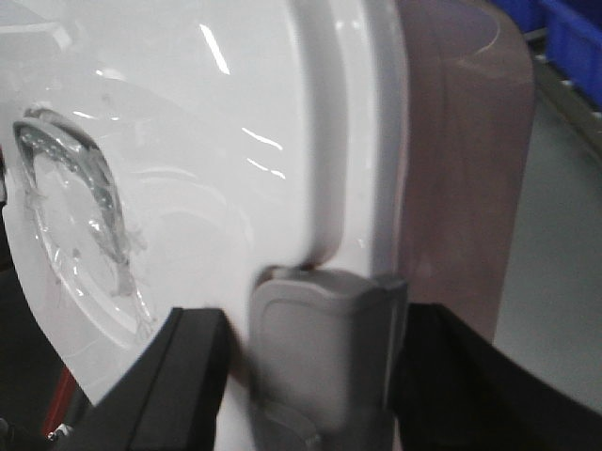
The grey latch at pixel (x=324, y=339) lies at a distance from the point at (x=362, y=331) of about 0.7 cm.
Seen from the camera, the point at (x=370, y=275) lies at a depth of 9.0 cm.
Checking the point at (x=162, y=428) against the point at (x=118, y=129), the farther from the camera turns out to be the point at (x=118, y=129).
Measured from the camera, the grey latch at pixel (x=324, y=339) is 8.6 cm away.
